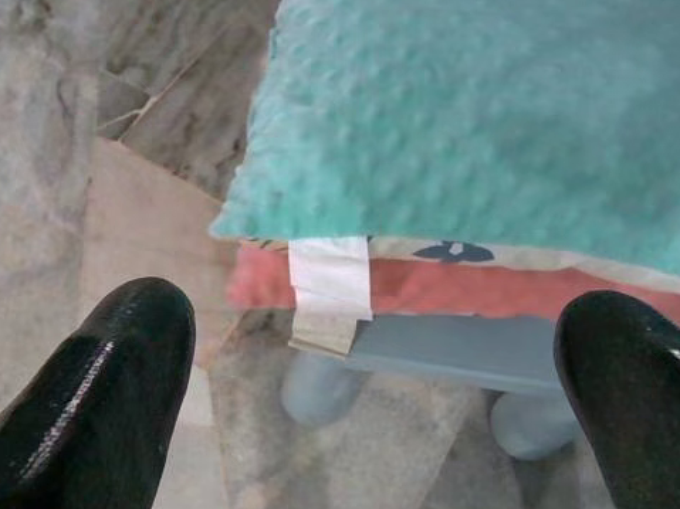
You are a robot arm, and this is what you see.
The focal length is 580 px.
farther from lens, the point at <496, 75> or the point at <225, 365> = The point at <225, 365>
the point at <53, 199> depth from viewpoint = 81.6 cm
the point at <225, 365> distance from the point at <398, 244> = 45.2 cm
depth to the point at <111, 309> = 8.6 cm
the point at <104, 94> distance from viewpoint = 89.0 cm
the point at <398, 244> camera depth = 34.5 cm
